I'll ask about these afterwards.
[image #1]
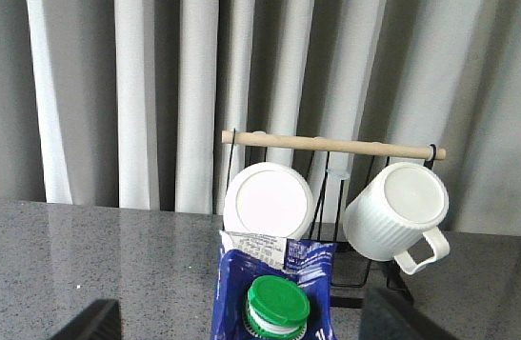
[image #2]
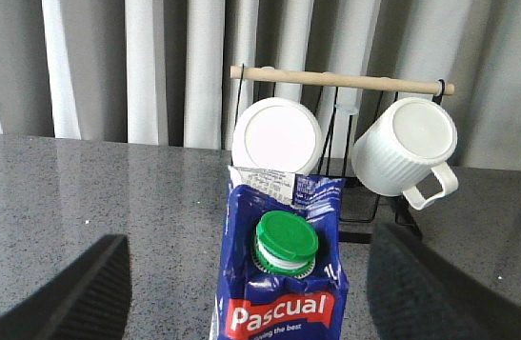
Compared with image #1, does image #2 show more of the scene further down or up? Down
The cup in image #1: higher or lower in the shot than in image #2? Lower
